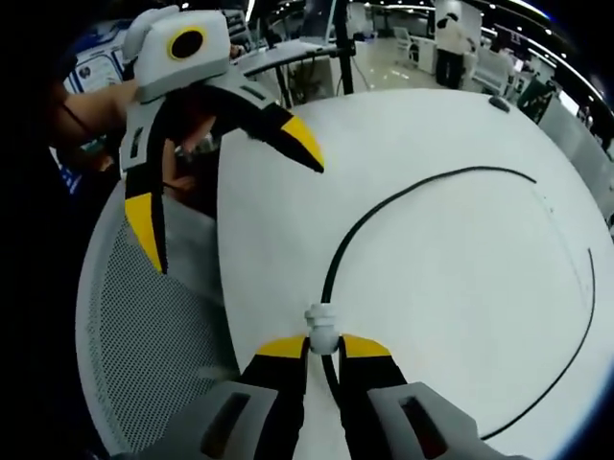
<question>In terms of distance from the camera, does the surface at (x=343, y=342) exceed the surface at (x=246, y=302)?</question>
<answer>no</answer>
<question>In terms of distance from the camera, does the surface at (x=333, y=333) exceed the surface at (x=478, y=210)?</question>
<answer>no</answer>
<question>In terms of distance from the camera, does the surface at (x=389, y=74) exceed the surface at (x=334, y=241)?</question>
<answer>yes</answer>
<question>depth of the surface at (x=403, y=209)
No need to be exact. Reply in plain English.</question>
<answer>It's about 249 mm away.</answer>
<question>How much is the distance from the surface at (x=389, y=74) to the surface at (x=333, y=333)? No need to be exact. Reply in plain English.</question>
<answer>It comes to 3823 mm.</answer>
